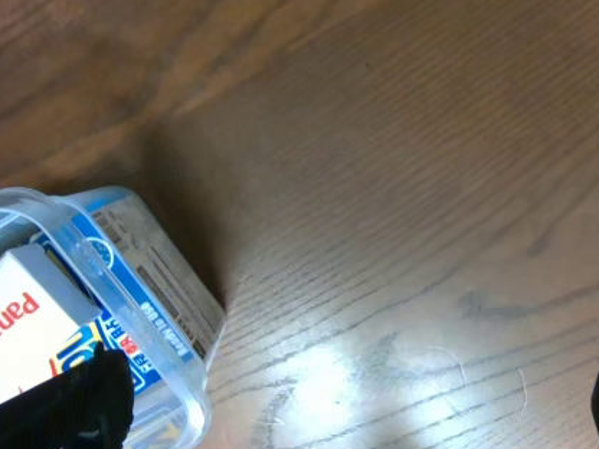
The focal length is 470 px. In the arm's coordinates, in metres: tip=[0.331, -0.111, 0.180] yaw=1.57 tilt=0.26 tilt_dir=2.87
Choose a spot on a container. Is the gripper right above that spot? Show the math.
Container: pixel (95, 226)
Going straight down, the gripper lands at: (341, 219)
Gap right in the picture: about -0.108 m
Gap up in the picture: about 0.012 m
Picture right, in the arm's axes = (cos(yaw), sin(yaw)) = (cos(1.57), sin(1.57)) = (0.001, 1.000)
Picture up, in the arm's axes = (-sin(yaw), cos(yaw)) = (-1.000, 0.001)
Move = gap right * picture right + gap up * picture up = -0.108 * (0.001, 1.000) + 0.012 * (-1.000, 0.001) = (-0.012, -0.108) m
New position = tip + move = (0.331, -0.111) + (-0.012, -0.108) = (0.319, -0.219) m
Distance to move = sqrt((-0.012)^2 + (-0.108)^2) = 0.109 m
Lined up (within 0.02 m)? 0.109 >= 0.02, so no
